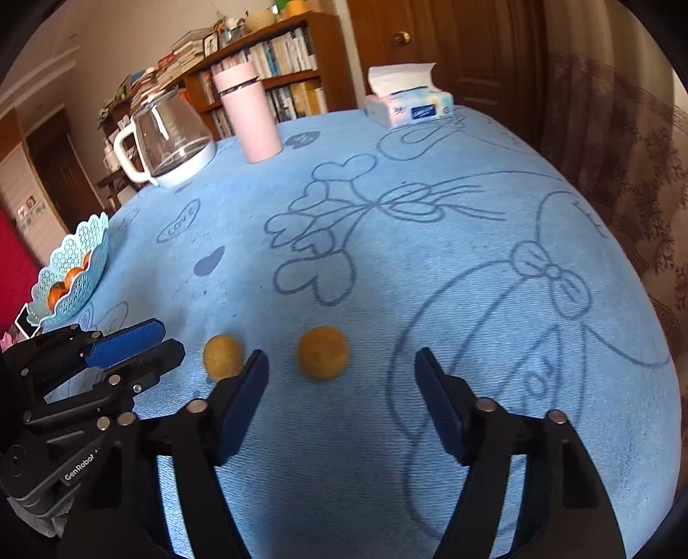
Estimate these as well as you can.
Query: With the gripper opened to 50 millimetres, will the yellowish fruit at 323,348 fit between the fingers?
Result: yes
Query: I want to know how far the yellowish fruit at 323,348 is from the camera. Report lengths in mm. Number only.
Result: 125
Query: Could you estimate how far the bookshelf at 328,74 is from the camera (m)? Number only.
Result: 0.801
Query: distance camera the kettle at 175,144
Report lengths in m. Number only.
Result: 0.367
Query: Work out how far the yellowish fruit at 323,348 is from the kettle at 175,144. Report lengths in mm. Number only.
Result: 478
